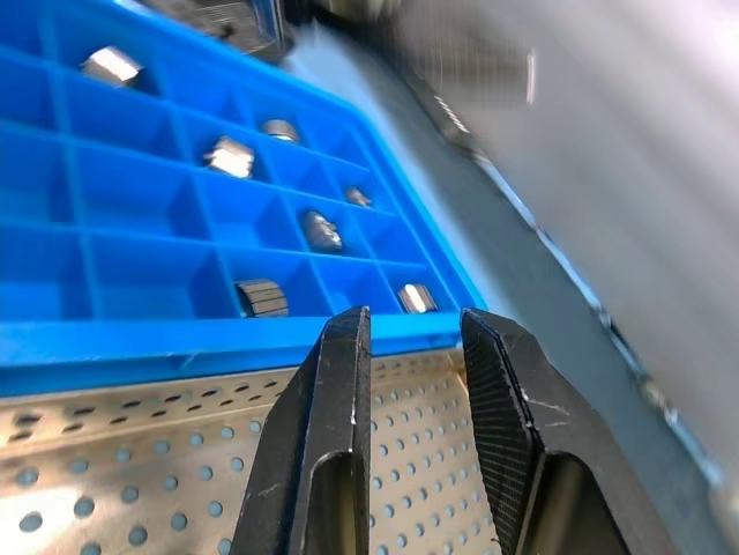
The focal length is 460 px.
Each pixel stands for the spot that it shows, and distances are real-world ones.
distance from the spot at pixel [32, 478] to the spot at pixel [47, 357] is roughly 0.059 meters
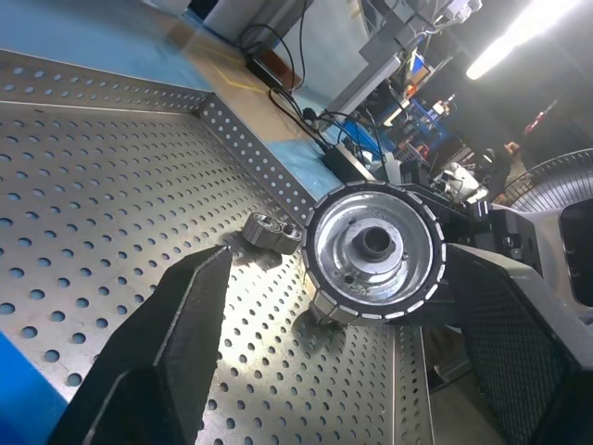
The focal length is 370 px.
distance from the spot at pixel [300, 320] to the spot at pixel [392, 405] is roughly 0.117 meters
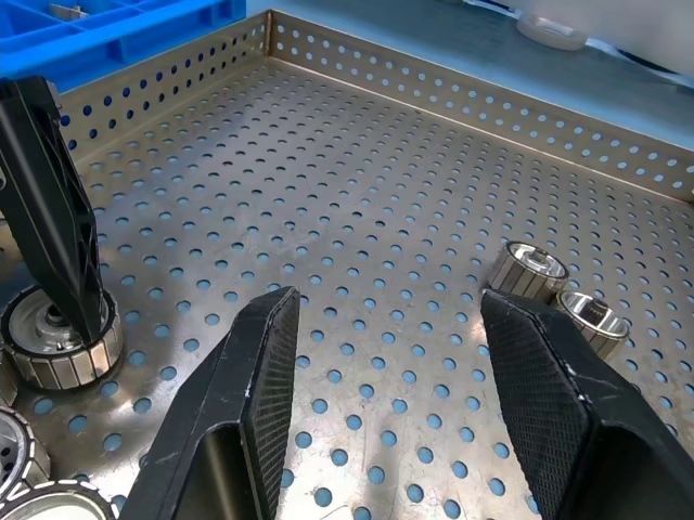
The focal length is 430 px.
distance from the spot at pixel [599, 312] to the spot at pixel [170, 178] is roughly 0.241 meters
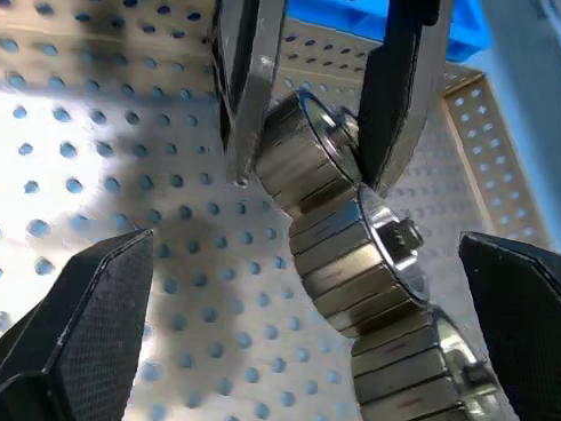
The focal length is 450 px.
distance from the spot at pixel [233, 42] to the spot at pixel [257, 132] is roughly 0.023 meters
